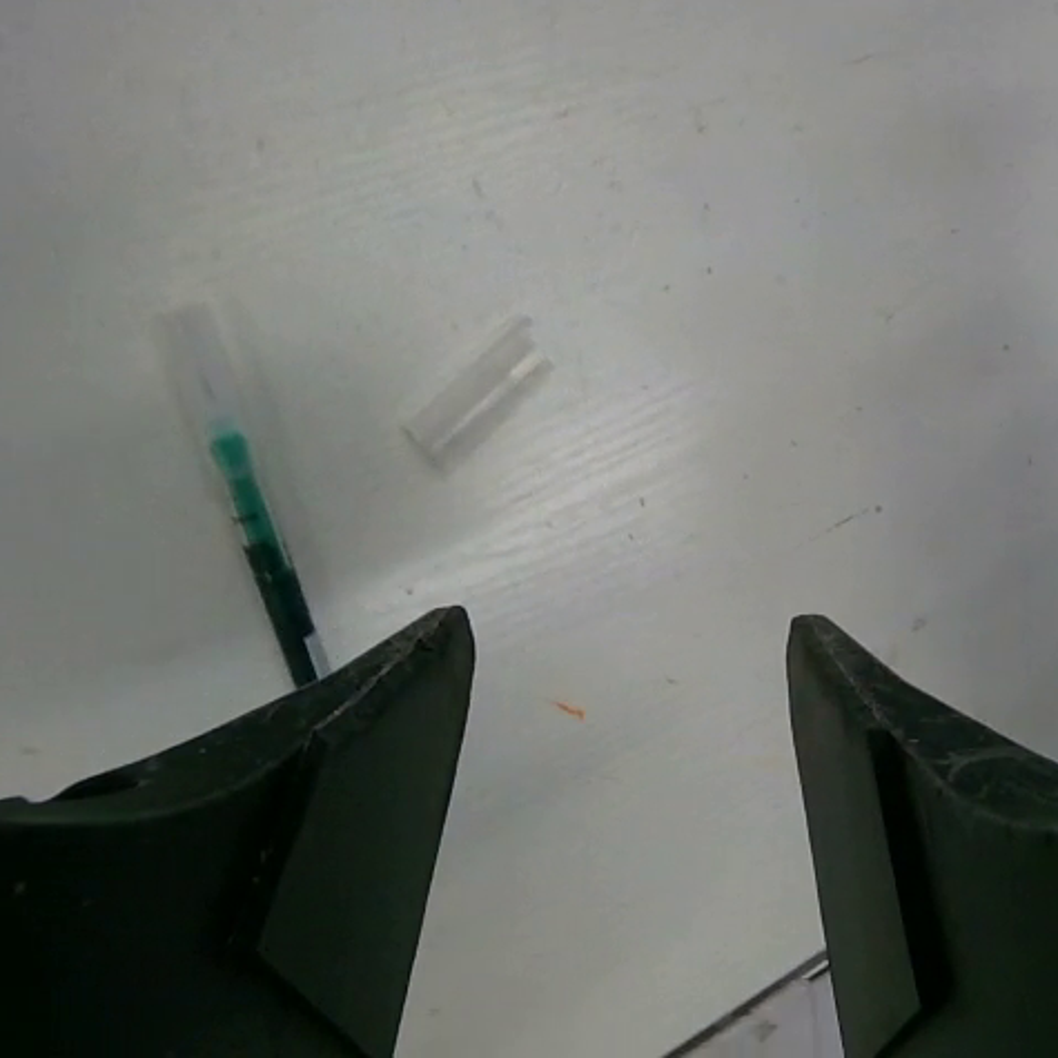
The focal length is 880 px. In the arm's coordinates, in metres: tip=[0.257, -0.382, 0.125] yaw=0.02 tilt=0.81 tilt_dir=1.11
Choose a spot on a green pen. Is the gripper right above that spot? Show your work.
Green pen: pixel (192, 339)
Where the gripper would land: (477, 530)
Error right in the image ~ -0.066 m
Error up in the image ~ 0.051 m
Image right, in the arm's axes = (cos(yaw), sin(yaw)) = (cos(0.02), sin(0.02)) = (1.000, 0.020)
Image up, in the arm's axes = (-sin(yaw), cos(yaw)) = (-0.020, 1.000)
Move = error right * image right + error up * image up = -0.066 * (1.000, 0.020) + 0.051 * (-0.020, 1.000) = (-0.067, 0.050) m
New position = tip + move = (0.257, -0.382) + (-0.067, 0.050) = (0.190, -0.332) m
Distance to move = sqrt((-0.067)**2 + 0.050**2) = 0.084 m
Lined up (within 0.02 m)? 0.084 >= 0.02, so no
